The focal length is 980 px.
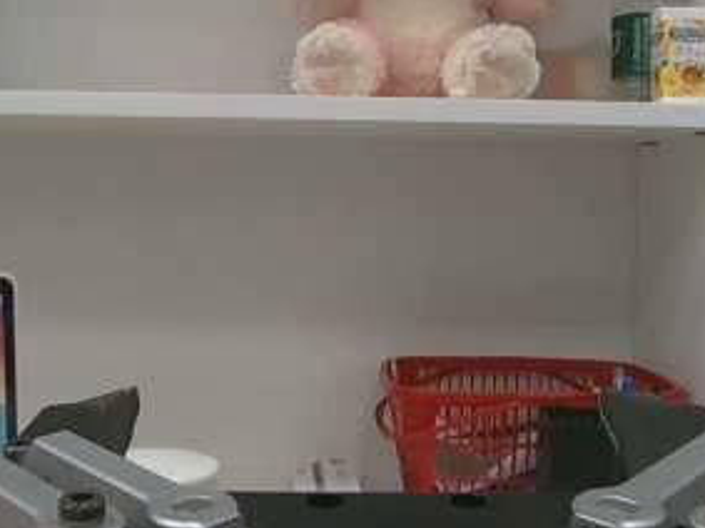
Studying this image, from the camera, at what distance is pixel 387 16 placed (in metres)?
0.830

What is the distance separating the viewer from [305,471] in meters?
0.905

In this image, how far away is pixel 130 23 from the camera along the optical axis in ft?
3.129

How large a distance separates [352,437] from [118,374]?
24.0 cm

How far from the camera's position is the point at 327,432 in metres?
0.983

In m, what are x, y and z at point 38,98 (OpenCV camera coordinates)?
(-0.236, -0.124, 0.719)

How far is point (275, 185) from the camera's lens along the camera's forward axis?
0.966 meters

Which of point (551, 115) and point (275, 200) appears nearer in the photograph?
point (551, 115)

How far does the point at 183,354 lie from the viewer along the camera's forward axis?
0.976 meters

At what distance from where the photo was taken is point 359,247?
0.973m

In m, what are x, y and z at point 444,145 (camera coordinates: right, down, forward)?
(0.090, -0.118, 0.966)

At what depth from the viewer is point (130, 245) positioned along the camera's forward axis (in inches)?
38.09

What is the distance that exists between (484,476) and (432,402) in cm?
7.3

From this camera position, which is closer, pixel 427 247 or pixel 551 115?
pixel 551 115

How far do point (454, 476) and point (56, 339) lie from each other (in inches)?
16.62

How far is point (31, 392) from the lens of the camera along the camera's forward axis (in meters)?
0.975

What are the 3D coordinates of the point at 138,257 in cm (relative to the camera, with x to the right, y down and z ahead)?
(-21.4, -0.7, 96.9)

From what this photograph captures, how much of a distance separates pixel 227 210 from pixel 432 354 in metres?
0.248

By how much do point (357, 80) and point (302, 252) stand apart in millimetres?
253

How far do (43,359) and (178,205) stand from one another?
20.4 centimetres
